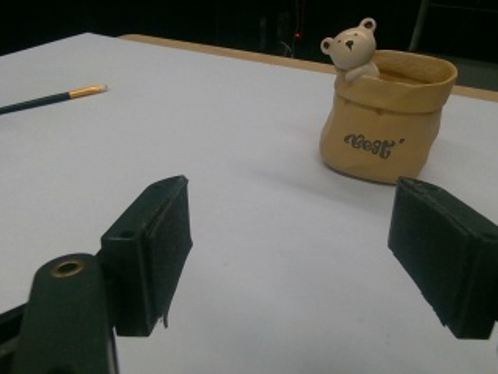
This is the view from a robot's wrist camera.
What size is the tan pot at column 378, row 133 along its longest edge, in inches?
4.0 in
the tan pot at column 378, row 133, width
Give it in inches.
2.8 in
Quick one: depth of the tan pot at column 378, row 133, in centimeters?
22.3 cm
